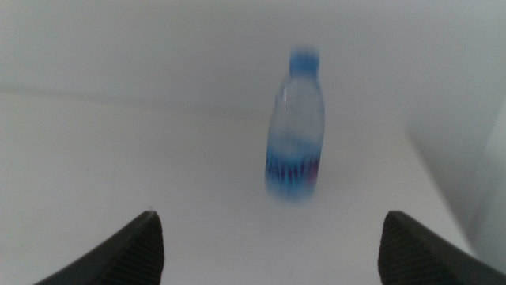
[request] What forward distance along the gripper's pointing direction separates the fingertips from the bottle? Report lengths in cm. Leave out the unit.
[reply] 26.2
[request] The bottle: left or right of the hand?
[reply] right
